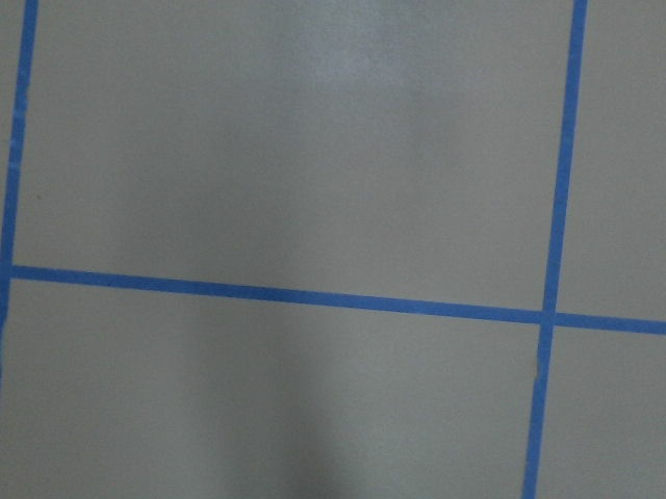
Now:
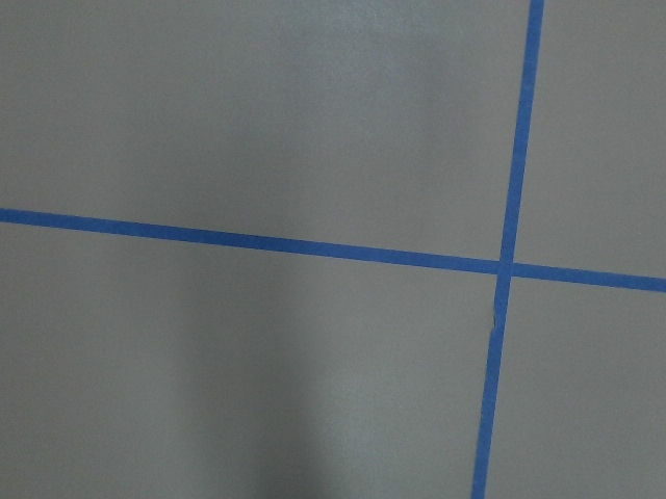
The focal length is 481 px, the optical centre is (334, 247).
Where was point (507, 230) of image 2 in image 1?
[549, 280]
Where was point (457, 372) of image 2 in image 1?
[502, 420]
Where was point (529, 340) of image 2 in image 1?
[572, 387]
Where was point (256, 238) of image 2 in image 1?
[305, 292]
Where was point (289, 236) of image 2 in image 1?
[337, 289]
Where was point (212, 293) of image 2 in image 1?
[262, 346]
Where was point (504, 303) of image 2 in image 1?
[547, 351]
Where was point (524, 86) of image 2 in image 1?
[564, 141]
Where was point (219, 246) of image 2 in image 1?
[268, 300]
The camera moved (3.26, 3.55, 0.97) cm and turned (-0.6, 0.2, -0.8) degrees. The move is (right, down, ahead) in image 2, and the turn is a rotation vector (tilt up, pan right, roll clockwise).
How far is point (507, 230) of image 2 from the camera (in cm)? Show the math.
Match in image 1: (549, 280)
Lens distortion: small
Corrected for the turn = (549, 280) rotated by (0.6, -0.2, 0.8) degrees = (546, 278)
Parallax in y = 278 − 230 = 48 px
Pixels from centre = 278 − 247 = 31 px
Depth = (focal length × move down − pixels from centre × move ahead) / parallax = (481 × 3.55 − 31 × 0.97) / 48 = (1707.55 − 30.07) / 48 = 1677.48 / 48 = 34.9 cm
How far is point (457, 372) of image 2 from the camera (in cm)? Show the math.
Match in image 1: (502, 420)
Lens distortion: small
Corrected for the turn = (502, 420) rotated by (0.6, -0.2, 0.8) degrees = (497, 416)
Parallax in y = 416 − 372 = 44 px
Pixels from centre = 416 − 247 = 169 px
Depth = (focal length × move down − pixels from centre × move ahead) / parallax = (481 × 3.55 − 169 × 0.97) / 44 = (1707.55 − 163.93) / 44 = 1543.62 / 44 = 35.1 cm
